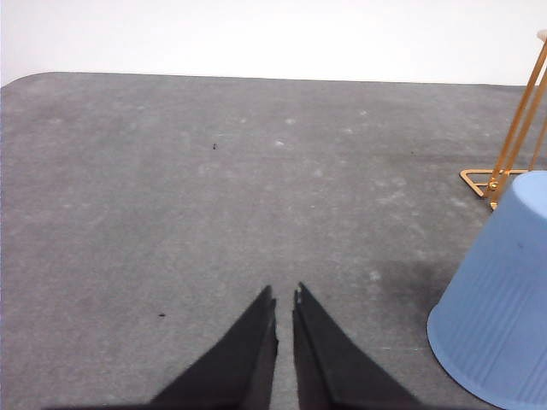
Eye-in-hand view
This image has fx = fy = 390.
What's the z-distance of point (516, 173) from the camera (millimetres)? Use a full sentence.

The range from the camera to point (516, 173) is 434 millimetres.

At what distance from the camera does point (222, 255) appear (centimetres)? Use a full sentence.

Relative to the camera, point (222, 255) sits at a depth of 30.1 centimetres.

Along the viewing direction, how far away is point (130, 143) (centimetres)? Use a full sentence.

The distance between the lens and point (130, 143) is 45.6 centimetres.

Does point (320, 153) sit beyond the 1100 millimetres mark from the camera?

no

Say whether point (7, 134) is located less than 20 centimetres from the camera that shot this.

no

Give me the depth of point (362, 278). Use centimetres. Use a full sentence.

Along the camera's viewing axis, point (362, 278) is 28.8 centimetres out.

